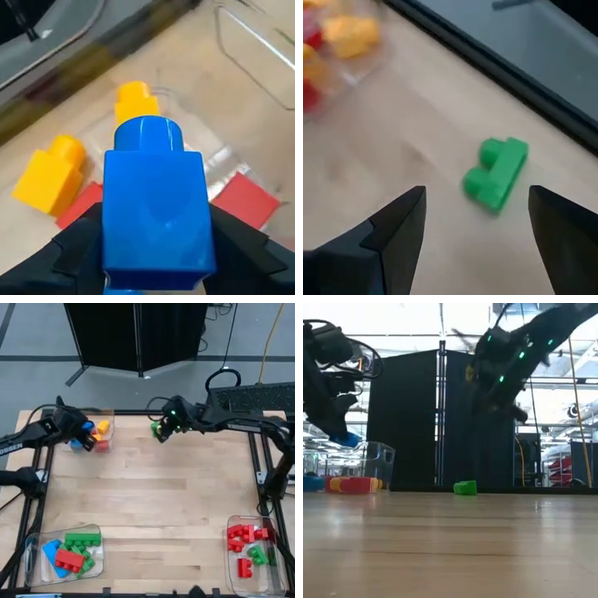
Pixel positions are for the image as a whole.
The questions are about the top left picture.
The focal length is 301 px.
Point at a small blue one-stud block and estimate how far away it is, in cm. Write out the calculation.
Location: (154, 207)
Edge pixels: (103, 203), (207, 203)
Span in the image = 207 - 103 = 104 px
Real span: about 3.1 cm
Depth = focal length * real span / span in the image = 301 * 3.1 / 104 = 9.0 cm
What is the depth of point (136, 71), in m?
0.27
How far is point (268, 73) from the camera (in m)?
0.25
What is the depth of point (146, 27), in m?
0.26
